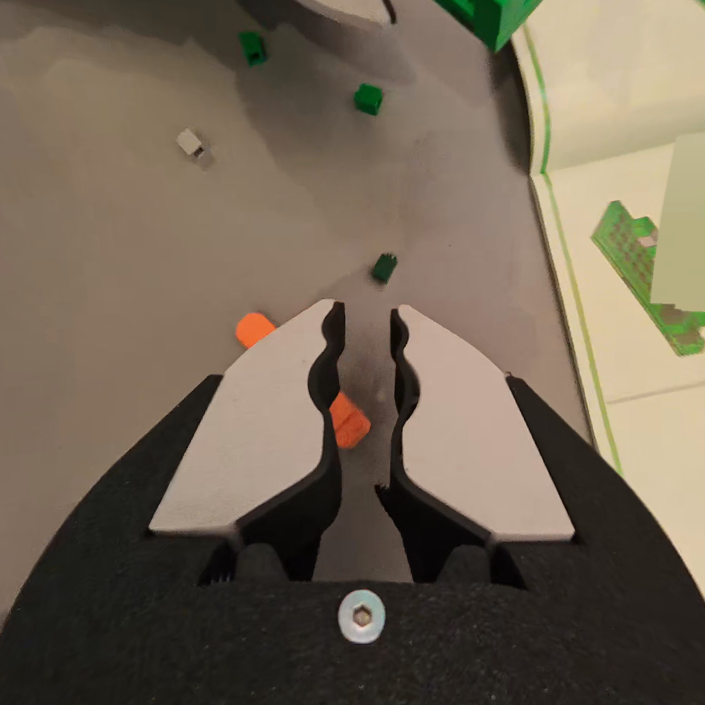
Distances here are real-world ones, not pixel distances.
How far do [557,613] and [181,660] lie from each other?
0.147 feet

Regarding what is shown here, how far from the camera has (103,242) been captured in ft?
0.632

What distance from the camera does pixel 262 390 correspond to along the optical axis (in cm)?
9.1

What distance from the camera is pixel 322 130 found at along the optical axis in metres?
0.181

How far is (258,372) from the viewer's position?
0.318 feet

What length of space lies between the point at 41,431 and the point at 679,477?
0.282 meters

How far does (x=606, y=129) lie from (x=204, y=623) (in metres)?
0.204

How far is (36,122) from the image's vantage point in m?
0.196

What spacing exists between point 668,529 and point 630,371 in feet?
0.216

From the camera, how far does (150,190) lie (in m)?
0.190

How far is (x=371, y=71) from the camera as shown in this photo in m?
0.179

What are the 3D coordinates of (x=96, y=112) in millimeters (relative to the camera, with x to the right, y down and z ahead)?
(-122, -115, 193)

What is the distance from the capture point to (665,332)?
164 mm

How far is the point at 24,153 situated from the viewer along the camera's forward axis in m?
0.196

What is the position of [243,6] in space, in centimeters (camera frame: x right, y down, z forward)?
(-5.1, -16.3, 18.5)

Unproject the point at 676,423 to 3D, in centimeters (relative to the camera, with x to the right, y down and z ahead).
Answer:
(13.4, 2.9, 16.3)
